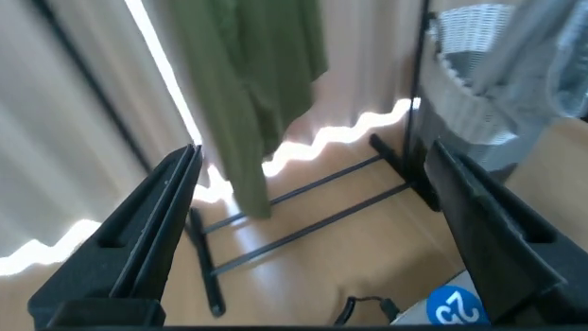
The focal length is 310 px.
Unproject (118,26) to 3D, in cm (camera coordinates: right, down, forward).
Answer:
(-41.8, -33.3, 72.1)

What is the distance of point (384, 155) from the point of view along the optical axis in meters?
1.19

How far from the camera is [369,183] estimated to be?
3.707 feet

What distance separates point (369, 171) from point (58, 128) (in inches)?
39.28

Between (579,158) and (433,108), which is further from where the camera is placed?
(579,158)

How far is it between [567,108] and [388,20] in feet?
1.88

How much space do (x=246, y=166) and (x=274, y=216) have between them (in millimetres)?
531

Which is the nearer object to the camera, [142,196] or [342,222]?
[142,196]

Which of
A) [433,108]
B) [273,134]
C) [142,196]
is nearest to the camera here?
[142,196]

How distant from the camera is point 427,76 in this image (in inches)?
34.23

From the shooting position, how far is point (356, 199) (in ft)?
3.58

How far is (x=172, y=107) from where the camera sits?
89.8 cm

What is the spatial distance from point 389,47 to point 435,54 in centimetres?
24.4

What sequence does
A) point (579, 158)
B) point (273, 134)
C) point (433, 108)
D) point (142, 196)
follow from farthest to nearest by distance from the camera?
point (579, 158)
point (433, 108)
point (273, 134)
point (142, 196)

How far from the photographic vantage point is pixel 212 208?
3.698 ft

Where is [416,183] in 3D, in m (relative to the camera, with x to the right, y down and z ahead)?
(0.430, 0.065, 1.076)

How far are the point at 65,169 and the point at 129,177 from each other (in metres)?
0.17

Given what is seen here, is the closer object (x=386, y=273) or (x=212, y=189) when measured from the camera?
(x=386, y=273)

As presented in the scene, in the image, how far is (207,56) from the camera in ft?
1.35

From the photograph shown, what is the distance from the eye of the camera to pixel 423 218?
1005 mm

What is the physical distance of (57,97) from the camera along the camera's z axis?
0.76m

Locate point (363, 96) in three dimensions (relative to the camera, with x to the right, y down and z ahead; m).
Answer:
(0.258, -0.254, 1.136)

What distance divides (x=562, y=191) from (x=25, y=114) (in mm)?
1584
